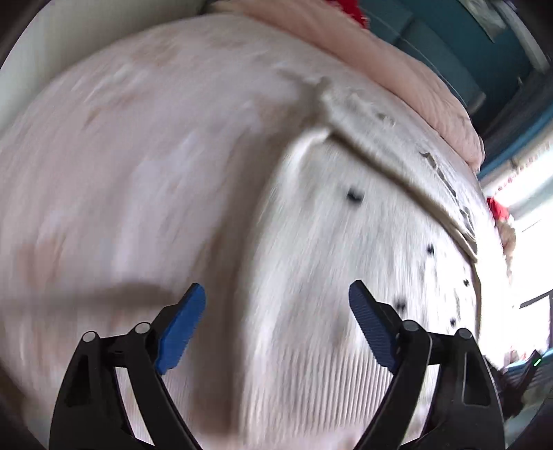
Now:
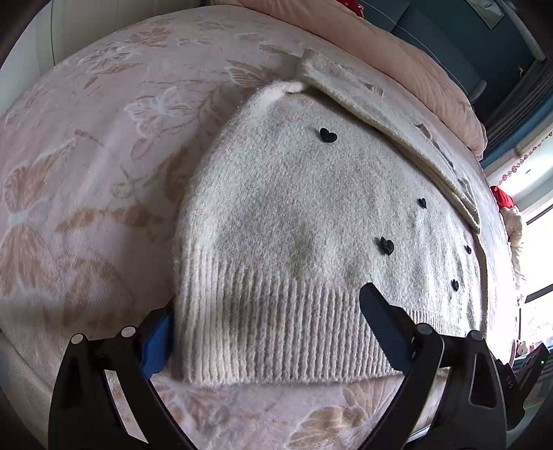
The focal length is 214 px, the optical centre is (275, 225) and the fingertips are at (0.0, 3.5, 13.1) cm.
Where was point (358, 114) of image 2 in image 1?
[379, 163]
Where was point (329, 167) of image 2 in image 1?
[357, 235]
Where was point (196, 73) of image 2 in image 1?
[214, 111]
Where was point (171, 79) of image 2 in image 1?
[188, 118]
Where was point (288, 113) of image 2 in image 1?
[318, 172]
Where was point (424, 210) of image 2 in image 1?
[432, 255]
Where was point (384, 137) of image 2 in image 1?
[400, 184]
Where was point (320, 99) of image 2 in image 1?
[342, 146]
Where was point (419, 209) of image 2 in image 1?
[428, 256]
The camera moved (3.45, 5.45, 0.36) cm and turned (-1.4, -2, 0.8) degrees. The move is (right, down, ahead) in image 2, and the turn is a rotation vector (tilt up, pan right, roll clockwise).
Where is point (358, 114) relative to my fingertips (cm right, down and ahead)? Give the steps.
Same point in image 1: (379, 163)
Lens distortion: too large to triangulate
Depth: about 23.7 cm
Right of the camera: about 10.9 cm
Down from the camera: about -14.6 cm
From the fingertips = (right, down, depth) - fingertips = (10.9, -14.6, 23.7) - (0.0, 3.5, 13.1) = (10.9, -18.1, 10.6) cm
Between the fingers? no
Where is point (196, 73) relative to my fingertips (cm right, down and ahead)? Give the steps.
Same point in image 1: (214, 111)
Lens distortion: too large to triangulate
Depth: about 18.5 cm
Right of the camera: about -8.9 cm
Down from the camera: about -17.4 cm
From the fingertips = (right, down, depth) - fingertips = (-8.9, -17.4, 18.5) - (0.0, 3.5, 13.1) = (-8.9, -20.9, 5.4) cm
Between the fingers? no
